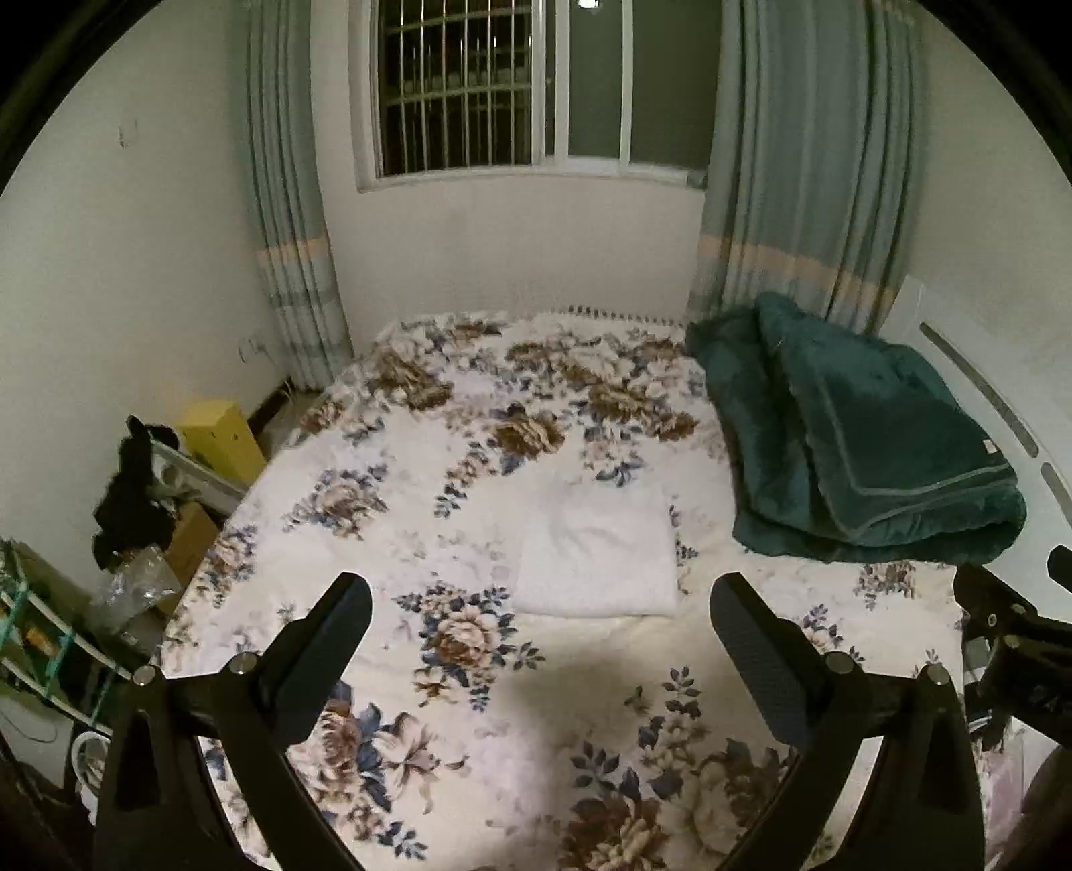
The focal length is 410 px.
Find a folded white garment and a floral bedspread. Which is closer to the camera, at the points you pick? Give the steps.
Folded white garment: at (600, 560), depth ≈ 60.4 cm
Floral bedspread: at (470, 704), depth ≈ 47.2 cm
Compare the depths: 47.2 < 60.4
Answer: floral bedspread
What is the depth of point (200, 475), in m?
1.01
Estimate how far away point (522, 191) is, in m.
1.25
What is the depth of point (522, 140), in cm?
128.9
